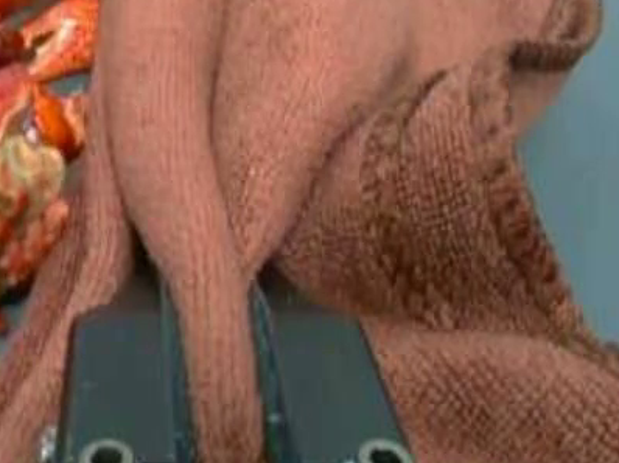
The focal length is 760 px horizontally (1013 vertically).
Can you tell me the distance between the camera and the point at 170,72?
124 millimetres

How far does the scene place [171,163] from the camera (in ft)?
0.38

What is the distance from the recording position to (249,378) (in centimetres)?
10.3

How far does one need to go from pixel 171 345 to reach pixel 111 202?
0.03m

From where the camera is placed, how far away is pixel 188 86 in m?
0.12

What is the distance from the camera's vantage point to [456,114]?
141mm

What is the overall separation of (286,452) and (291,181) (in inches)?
1.74

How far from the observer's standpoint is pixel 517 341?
0.14 m

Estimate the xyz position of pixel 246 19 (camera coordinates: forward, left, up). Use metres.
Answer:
(0.137, 0.012, 0.028)

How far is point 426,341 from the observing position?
14.1cm

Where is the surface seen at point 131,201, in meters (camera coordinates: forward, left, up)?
(0.117, 0.028, 0.004)

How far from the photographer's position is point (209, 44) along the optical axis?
5.21 inches

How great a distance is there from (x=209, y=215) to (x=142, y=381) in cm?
2.5

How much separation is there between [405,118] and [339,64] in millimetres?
14

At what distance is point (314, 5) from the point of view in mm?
139

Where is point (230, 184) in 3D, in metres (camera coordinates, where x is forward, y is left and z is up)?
(0.125, 0.013, 0.006)
